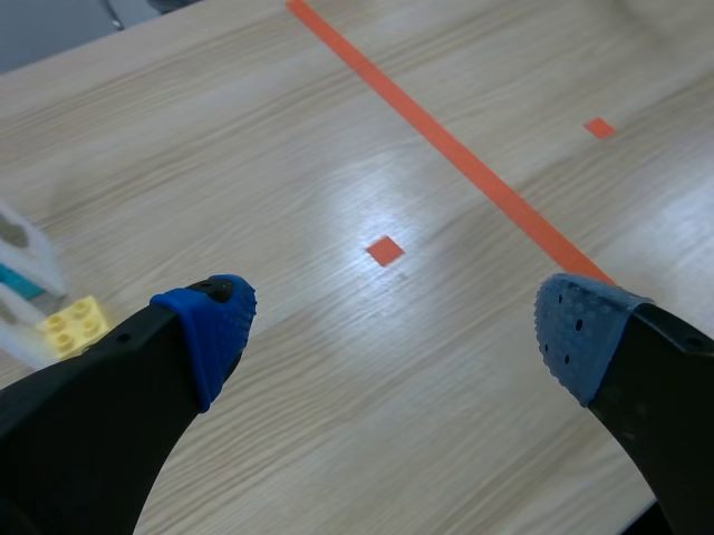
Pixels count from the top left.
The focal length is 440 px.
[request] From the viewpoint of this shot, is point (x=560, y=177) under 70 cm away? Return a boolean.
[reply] True
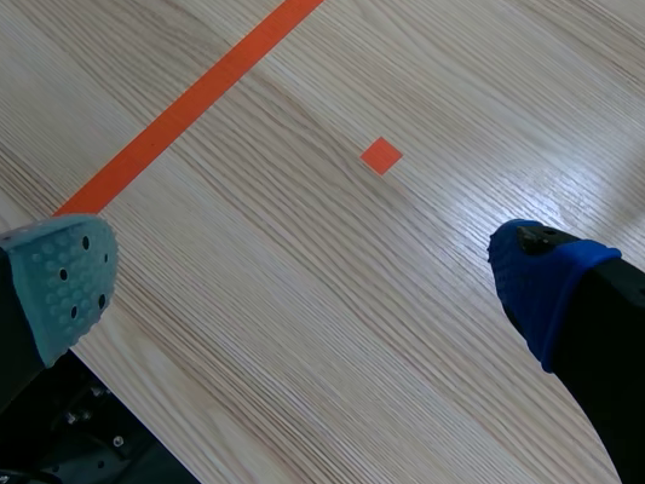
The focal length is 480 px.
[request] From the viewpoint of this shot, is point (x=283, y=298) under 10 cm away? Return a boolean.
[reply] False
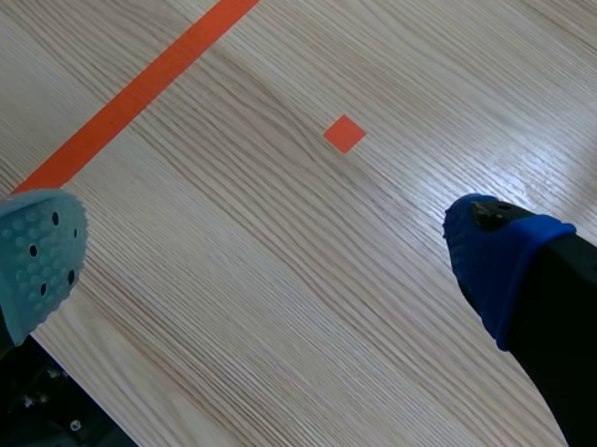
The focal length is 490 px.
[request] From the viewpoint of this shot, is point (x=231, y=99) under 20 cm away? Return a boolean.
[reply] False
